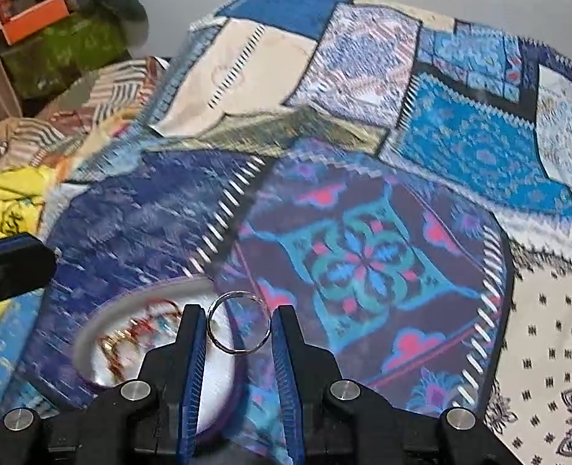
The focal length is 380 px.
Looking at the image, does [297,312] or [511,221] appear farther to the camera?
[511,221]

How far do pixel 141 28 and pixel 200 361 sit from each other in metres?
1.869

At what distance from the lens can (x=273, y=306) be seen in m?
0.248

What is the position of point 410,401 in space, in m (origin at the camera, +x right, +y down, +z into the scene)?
(0.077, 0.099, 0.204)

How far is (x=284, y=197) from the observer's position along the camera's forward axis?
0.290 meters

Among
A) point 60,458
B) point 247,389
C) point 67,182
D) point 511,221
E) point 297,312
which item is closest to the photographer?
point 60,458

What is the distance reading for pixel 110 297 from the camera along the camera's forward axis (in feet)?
0.824

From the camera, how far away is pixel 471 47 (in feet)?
1.829

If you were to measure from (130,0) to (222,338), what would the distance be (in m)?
1.681

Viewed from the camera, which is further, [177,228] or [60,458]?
[177,228]

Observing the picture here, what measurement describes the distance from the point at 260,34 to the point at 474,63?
0.377 m

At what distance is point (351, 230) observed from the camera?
26.6cm

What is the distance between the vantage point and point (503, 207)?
357 millimetres

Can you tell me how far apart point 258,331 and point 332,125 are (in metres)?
0.271

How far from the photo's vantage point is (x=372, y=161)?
0.336 m

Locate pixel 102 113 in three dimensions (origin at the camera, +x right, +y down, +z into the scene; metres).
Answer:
(-0.483, -0.320, 0.900)

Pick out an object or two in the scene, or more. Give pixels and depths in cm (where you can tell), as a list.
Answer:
- silver ring bangle (238, 321)
- blue patchwork quilt (368, 211): 27.7 cm
- white round dish (141, 298): 21.9 cm

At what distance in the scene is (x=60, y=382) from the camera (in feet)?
0.677
